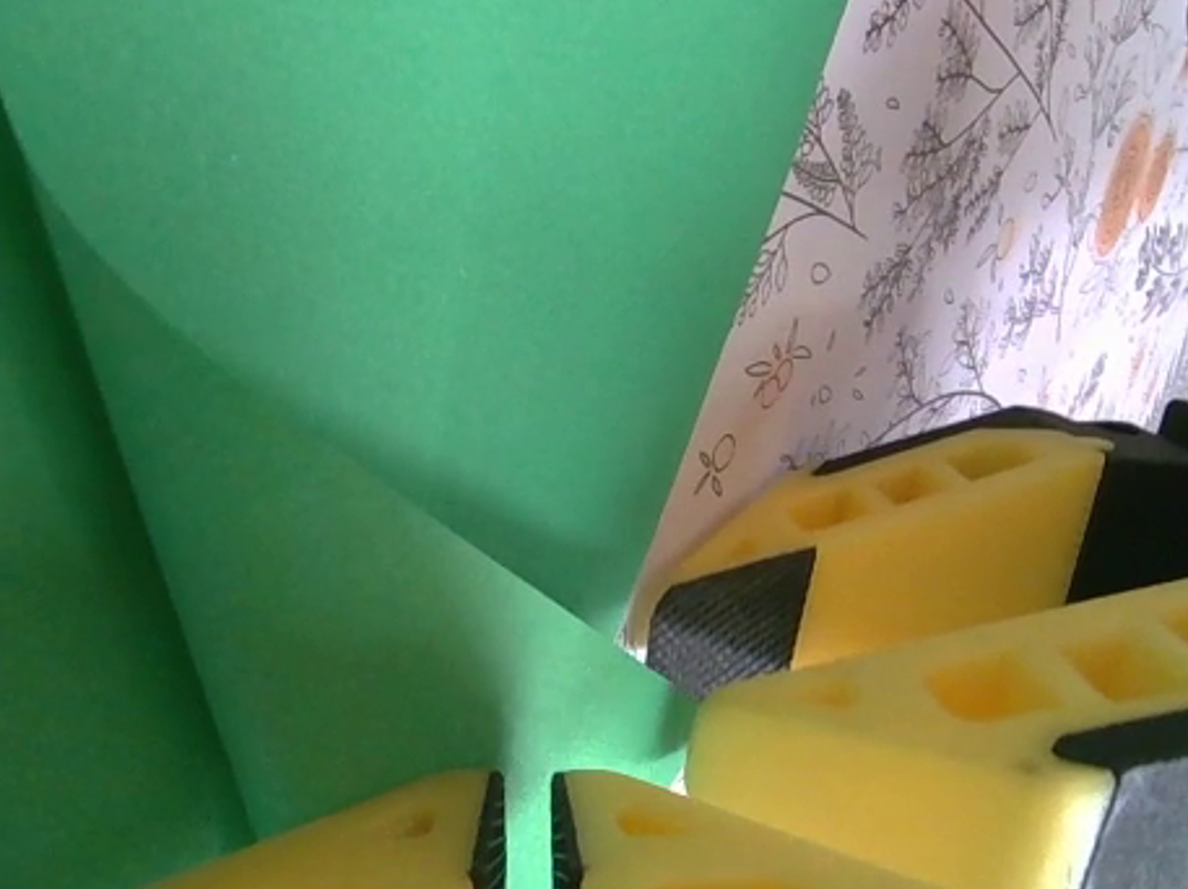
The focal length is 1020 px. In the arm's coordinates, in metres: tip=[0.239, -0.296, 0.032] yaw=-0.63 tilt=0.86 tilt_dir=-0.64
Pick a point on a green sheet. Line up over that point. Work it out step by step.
Green sheet: at (406, 118)
Spot straight below the gripper: (485, 785)
Error right in the picture ≈ 0.005 m (measured parallel to the ground, though from here the point appears left of the landing spot)
Error up in the picture ≈ 0.061 m
Picture right, in the arm's axes = (cos(yaw), sin(yaw)) = (cos(-0.63), sin(-0.63)) = (0.808, -0.589)
Picture up, in the arm's axes = (-sin(yaw), cos(yaw)) = (0.589, 0.808)
Move = error right × picture right + error up × picture up = 0.005 × (0.808, -0.589) + 0.061 × (0.589, 0.808) = (0.040, 0.046) m
Goal = tip + move = (0.239, -0.296) + (0.040, 0.046) = (0.279, -0.250) m
Length of the move = √(0.040² + 0.046²) = 0.061 m
Lined up before the move (within 0.02 m)? 0.061 ≥ 0.02, so no
